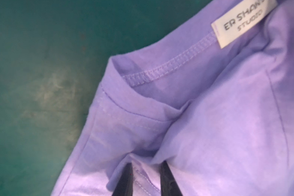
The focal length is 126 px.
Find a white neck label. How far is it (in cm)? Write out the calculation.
Position in the image: (242, 19)
Endpoints: (242, 0), (259, 21)
Size in the image = sqrt((259 - 242)^2 + (21 - 0)^2) = 27 px
Actual size ≈ 1.6 cm
Depth = focal length * actual size / size in the image = 126 * 1.6 / 27 = 7.5 cm
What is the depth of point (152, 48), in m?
0.073
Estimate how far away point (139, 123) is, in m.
0.080
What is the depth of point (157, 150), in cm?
8.7
